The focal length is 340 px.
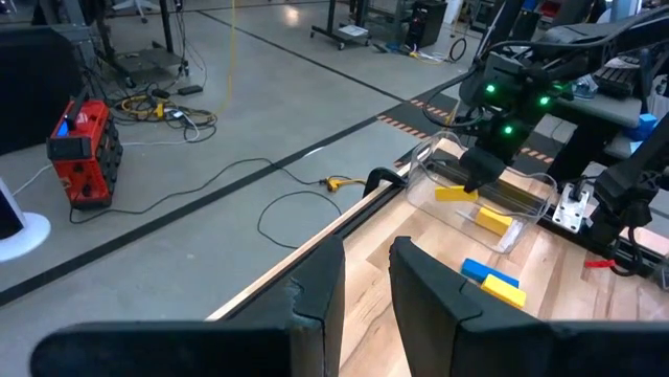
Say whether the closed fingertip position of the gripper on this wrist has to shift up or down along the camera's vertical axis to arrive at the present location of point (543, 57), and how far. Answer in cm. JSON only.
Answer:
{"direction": "up", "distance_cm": 20.5}

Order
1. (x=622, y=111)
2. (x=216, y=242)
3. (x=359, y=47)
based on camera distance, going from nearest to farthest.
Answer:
1. (x=622, y=111)
2. (x=216, y=242)
3. (x=359, y=47)

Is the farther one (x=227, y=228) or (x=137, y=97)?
(x=137, y=97)

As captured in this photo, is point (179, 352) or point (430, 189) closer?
point (179, 352)

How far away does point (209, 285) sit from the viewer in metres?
1.455

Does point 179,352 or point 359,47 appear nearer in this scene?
point 179,352

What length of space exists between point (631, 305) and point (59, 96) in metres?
2.831

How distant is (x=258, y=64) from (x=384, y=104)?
4.713ft

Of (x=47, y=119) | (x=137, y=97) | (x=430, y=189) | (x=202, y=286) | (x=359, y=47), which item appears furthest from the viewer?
(x=359, y=47)

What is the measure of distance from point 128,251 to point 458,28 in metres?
5.534

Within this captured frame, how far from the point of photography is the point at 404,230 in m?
0.638

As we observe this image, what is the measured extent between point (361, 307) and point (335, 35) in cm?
462.9

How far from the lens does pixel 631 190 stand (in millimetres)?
570

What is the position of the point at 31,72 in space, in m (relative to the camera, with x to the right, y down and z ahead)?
(-1.767, -0.687, 1.939)

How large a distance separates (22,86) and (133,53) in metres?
1.252

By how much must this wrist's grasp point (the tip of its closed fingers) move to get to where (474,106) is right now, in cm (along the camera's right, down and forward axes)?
(19.4, -14.6, 39.4)

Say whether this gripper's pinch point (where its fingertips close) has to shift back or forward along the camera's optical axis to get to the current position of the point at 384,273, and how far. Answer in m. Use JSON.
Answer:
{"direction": "forward", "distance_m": 0.444}

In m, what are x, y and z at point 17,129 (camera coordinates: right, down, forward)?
(-1.878, -0.365, 1.967)

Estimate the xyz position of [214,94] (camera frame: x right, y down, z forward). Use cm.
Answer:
(-105.8, -83.5, 291.1)

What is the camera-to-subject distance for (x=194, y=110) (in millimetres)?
2660

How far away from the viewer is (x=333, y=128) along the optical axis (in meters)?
2.737

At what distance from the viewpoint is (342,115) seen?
2.928 meters

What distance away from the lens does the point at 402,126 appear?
2899mm

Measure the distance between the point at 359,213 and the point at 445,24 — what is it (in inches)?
221.39

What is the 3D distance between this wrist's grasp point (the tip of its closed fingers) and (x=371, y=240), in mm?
508

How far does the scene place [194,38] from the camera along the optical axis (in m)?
3.999

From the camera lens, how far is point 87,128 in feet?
5.179
